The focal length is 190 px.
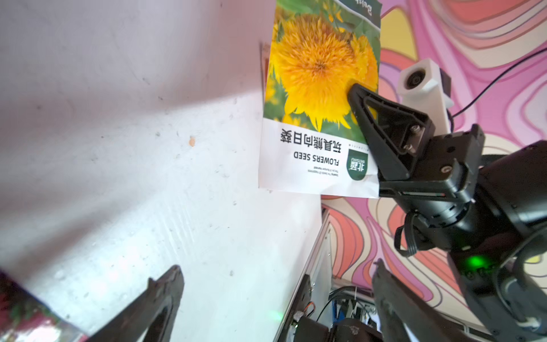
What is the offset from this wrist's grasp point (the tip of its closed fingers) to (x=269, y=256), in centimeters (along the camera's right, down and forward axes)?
(-0.7, 6.7, 17.6)

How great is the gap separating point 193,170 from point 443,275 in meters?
0.661

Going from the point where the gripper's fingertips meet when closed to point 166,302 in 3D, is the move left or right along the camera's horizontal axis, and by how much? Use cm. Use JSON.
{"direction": "left", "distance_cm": 4.7}

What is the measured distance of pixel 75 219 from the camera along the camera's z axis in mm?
94

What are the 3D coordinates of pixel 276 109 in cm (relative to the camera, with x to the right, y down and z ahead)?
(0.2, -3.8, 13.2)

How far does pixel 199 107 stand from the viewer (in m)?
0.152

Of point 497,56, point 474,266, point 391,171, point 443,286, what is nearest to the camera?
point 391,171

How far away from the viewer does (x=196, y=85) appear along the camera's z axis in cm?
14.7

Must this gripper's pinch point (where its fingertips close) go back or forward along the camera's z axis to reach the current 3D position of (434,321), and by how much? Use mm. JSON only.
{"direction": "back", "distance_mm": 35}

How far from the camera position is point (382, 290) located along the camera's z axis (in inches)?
3.27

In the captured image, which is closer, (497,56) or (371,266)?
(497,56)

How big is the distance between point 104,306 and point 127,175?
0.227 feet

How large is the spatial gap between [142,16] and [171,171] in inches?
3.52

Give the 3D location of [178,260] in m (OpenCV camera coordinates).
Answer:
(-0.073, 0.066, 0.145)

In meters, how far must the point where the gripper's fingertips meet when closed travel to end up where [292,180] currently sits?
0.061

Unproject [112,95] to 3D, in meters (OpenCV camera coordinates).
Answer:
(-0.087, -0.037, 0.103)

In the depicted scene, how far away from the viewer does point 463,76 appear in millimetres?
337

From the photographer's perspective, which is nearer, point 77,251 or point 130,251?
point 77,251

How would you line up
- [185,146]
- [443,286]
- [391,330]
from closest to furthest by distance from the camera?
[391,330] < [185,146] < [443,286]

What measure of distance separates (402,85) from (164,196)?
278 millimetres

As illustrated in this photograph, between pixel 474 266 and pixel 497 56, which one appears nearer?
pixel 474 266

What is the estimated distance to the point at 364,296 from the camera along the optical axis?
62.6 cm

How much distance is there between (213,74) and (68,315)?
6.49 inches

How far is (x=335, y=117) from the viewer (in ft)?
0.506

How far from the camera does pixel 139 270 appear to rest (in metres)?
0.121

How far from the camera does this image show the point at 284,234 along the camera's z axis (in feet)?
1.016

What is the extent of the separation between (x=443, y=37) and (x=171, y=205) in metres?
0.480
